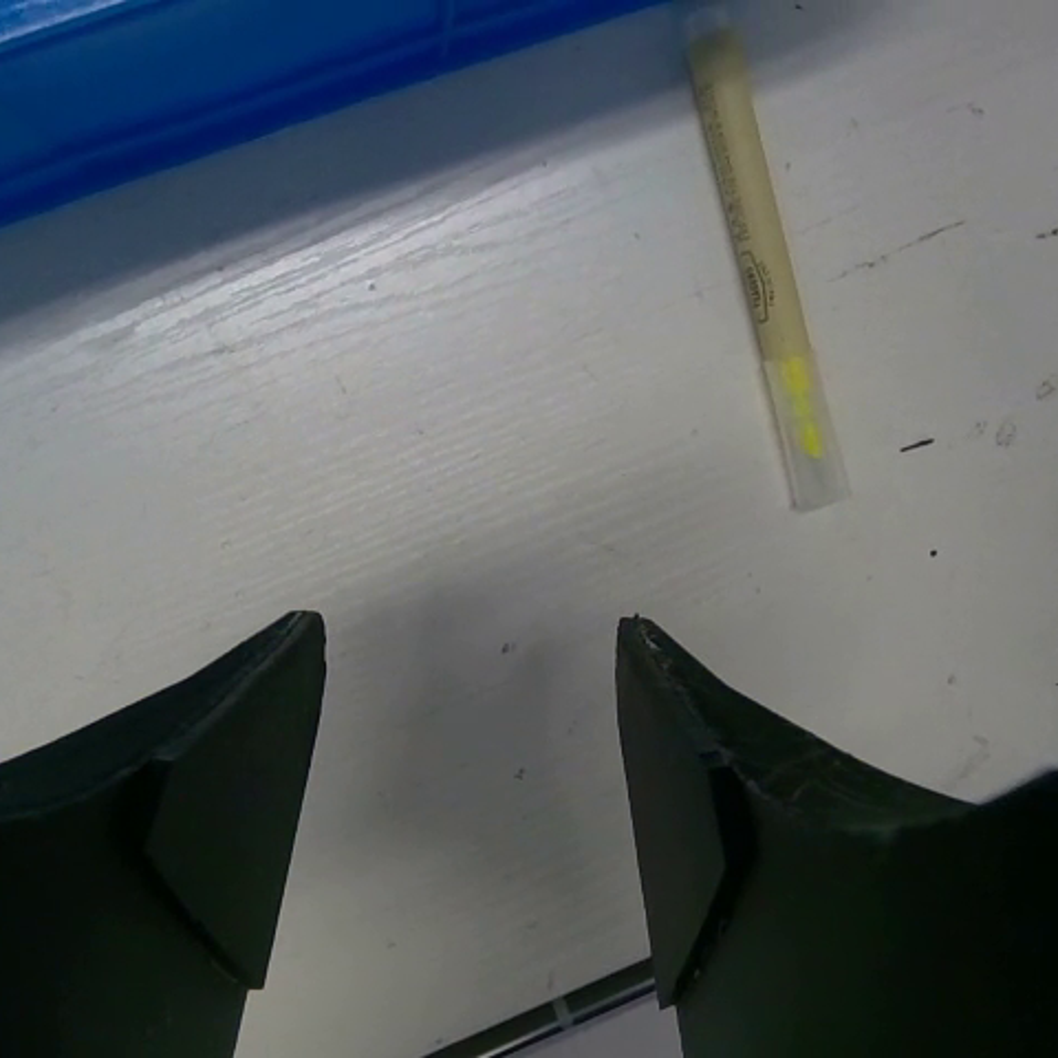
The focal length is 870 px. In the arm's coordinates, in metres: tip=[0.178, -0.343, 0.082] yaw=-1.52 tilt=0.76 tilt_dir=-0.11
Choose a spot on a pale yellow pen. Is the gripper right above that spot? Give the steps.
Pale yellow pen: pixel (713, 38)
Where the gripper would land: (437, 567)
Offset right in the image ~ 0.064 m
Offset up in the image ~ 0.124 m
Image right, in the arm's axes = (cos(yaw), sin(yaw)) = (cos(-1.52), sin(-1.52)) = (0.051, -0.999)
Image up, in the arm's axes = (-sin(yaw), cos(yaw)) = (0.999, 0.051)
Move = offset right * image right + offset up * image up = 0.064 * (0.051, -0.999) + 0.124 * (0.999, 0.051) = (0.127, -0.058) m
Goal = tip + move = (0.178, -0.343) + (0.127, -0.058) = (0.305, -0.401) m
Distance to move = sqrt(0.127**2 + (-0.058)**2) = 0.140 m
Lined up (within 0.02 m)? 0.140 >= 0.02, so no
